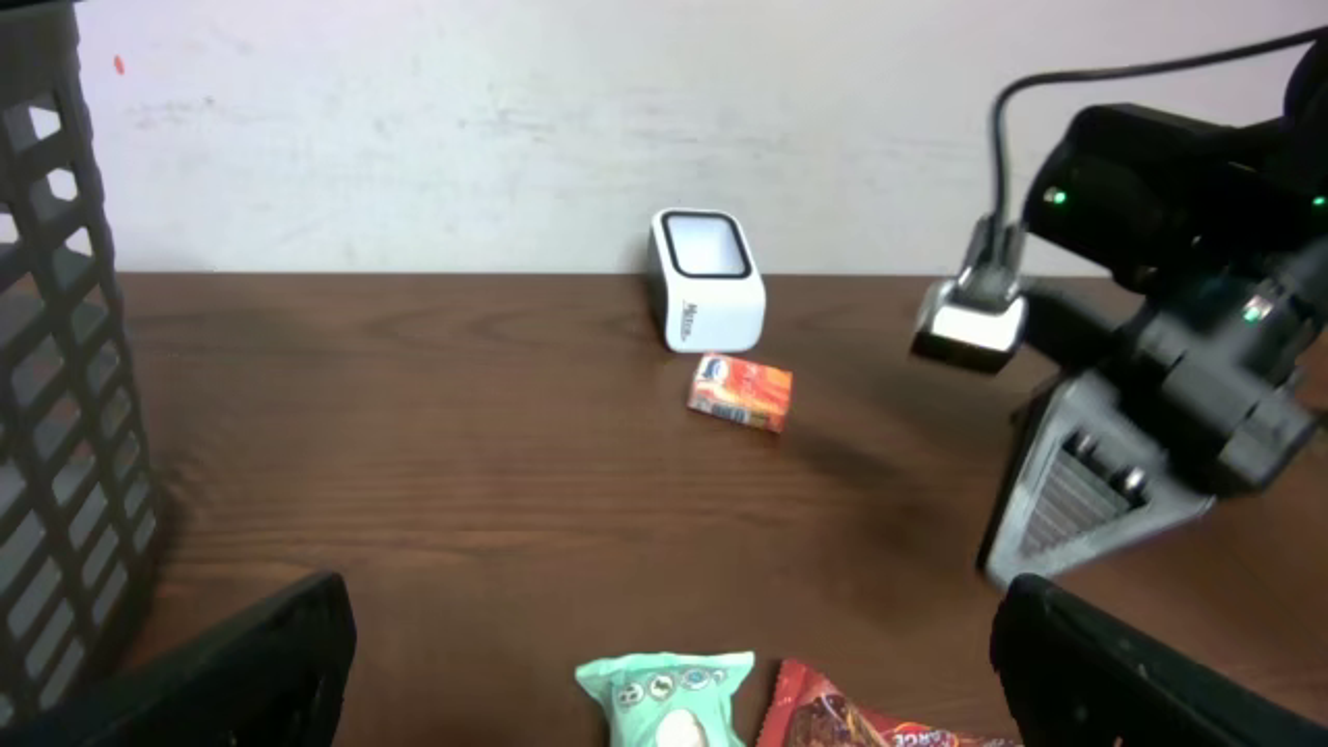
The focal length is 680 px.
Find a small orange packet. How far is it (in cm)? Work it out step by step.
Pixel: (739, 386)
Edge pixels: (694, 380), (789, 404)
Apparent size = sqrt((789 - 694)**2 + (404 - 380)**2) = 98 px
True size ~ 7.5 cm
Distance from the camera = focal length * true size / apparent size = 680 * 7.5 / 98 = 52.0 cm
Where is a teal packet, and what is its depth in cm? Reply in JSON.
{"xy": [660, 694], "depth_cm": 30.2}
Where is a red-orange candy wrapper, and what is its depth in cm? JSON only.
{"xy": [814, 716], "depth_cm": 33.1}
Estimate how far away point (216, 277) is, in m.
0.579
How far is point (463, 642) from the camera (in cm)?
33.8
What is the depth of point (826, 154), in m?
0.675
